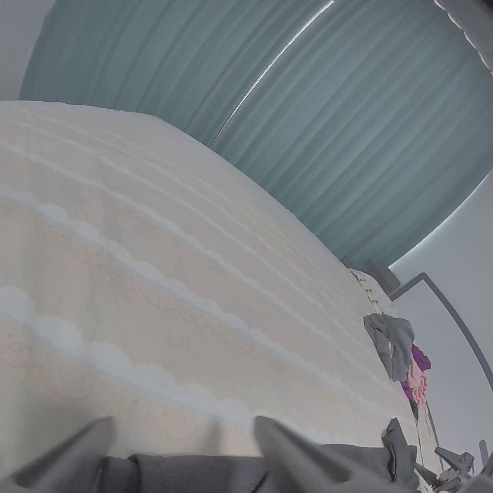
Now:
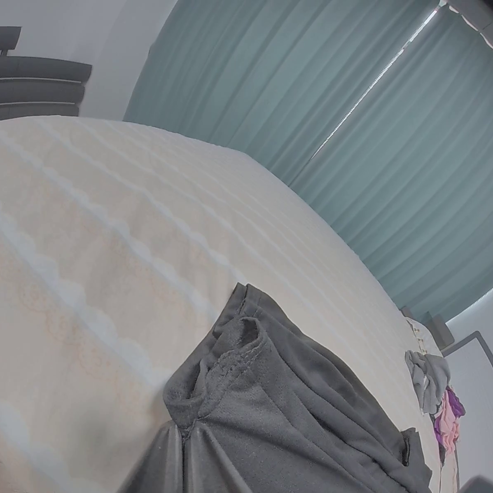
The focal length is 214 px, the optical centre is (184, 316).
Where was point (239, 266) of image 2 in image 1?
[116, 335]
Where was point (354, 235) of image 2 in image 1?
[286, 191]
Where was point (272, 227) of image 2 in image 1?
[188, 210]
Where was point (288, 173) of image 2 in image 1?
[207, 134]
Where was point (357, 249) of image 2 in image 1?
[291, 207]
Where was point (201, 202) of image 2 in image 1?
[45, 202]
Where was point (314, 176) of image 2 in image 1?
[236, 135]
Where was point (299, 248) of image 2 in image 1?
[231, 232]
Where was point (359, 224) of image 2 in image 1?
[291, 180]
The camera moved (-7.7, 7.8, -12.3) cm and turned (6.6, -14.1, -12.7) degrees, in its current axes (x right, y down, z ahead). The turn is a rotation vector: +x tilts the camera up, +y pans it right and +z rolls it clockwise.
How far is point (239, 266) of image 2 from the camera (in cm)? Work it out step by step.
Match in image 1: (116, 335)
Lens distortion: small
Corrected for the turn = (116, 335) rotated by (-6.6, 14.1, 12.7) degrees = (165, 349)
Disparity in y = 349 − 266 = 83 px
Pixels from centre = 349 − 316 = 33 px
Depth = (focal length × move down − pixels from centre × move ahead) / disparity = (214 × 7.8 − 33 × (-12.3)) / 83 = (1669.2 − (-405.9)) / 83 = 2075.1 / 83 = 25.0 cm
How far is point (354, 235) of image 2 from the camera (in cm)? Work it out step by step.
Match in image 1: (286, 191)
Lens distortion: too large to triangulate
Estimated depth ≈ 121.3 cm
